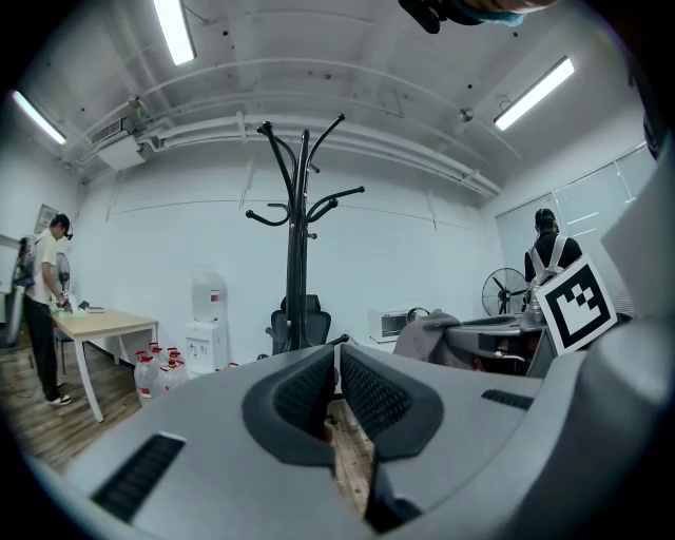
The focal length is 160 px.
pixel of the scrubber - Scrubber not visible.
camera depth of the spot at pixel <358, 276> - 6ft.
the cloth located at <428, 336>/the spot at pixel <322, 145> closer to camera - The cloth located at <428, 336>.
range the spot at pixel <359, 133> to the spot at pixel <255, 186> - 4ft.
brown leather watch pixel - Not visible.
